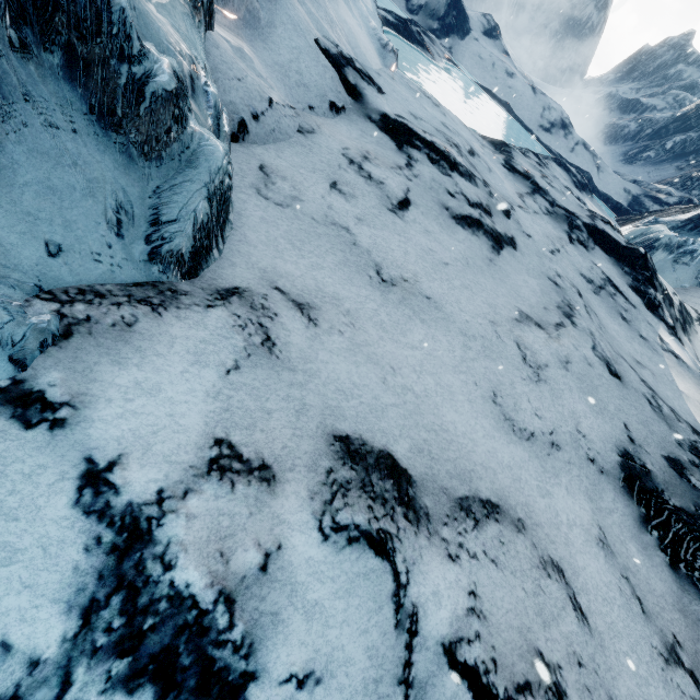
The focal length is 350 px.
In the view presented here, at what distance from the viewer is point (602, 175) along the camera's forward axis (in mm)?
38750

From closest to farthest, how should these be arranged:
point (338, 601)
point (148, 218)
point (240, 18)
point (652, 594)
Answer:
point (338, 601), point (148, 218), point (652, 594), point (240, 18)

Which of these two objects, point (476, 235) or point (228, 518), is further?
point (476, 235)

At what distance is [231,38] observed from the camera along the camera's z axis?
5.77 metres

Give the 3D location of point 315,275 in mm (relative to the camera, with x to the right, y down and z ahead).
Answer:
(-445, -967, 4520)

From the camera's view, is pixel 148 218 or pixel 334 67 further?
pixel 334 67

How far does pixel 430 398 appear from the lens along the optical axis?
434 centimetres

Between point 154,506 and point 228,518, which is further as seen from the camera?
point 228,518

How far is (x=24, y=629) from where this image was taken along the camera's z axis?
167 centimetres

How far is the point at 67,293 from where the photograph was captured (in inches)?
99.3

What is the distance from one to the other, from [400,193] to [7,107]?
5.90 metres

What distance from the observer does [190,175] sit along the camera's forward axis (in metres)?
3.23

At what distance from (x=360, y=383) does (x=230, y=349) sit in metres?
1.42

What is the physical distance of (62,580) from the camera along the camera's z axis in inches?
71.0

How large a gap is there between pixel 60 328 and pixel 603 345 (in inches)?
385

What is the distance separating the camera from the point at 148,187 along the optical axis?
3090 mm

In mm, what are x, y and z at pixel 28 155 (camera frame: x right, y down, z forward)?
(-2259, -1366, 2463)

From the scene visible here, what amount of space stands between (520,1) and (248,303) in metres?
103

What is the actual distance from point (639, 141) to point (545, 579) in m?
75.6

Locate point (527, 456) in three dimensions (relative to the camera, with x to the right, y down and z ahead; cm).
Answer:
(238, 143, 469)

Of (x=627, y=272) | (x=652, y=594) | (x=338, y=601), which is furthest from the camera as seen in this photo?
(x=627, y=272)

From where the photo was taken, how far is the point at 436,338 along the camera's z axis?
514 cm

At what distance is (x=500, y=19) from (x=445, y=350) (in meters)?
94.8
